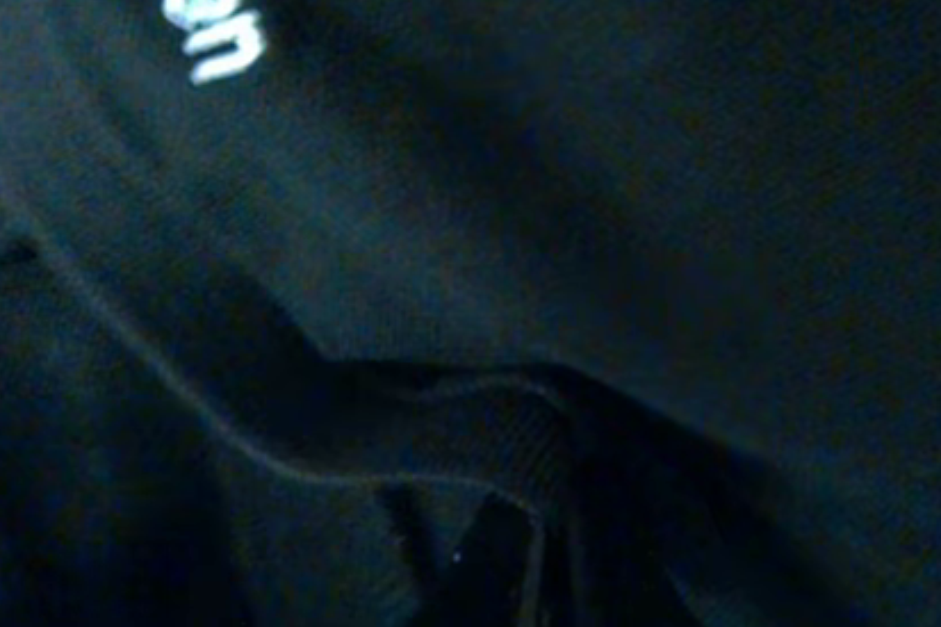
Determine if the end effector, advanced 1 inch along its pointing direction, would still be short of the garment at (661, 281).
no
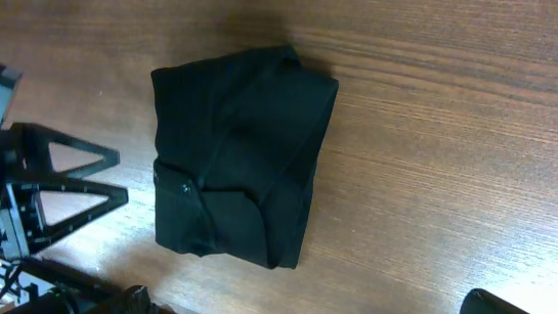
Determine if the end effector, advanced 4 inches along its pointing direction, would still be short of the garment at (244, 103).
yes
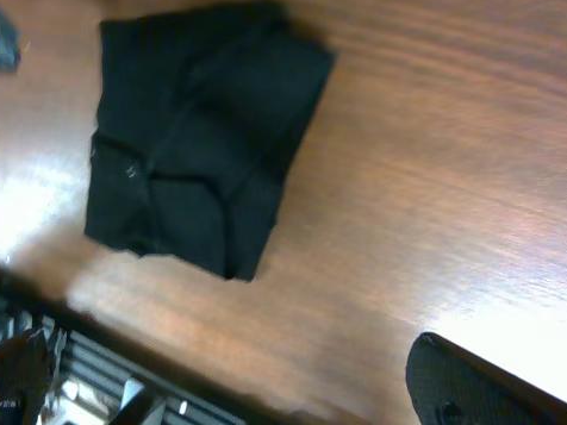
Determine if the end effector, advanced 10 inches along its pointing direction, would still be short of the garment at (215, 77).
no
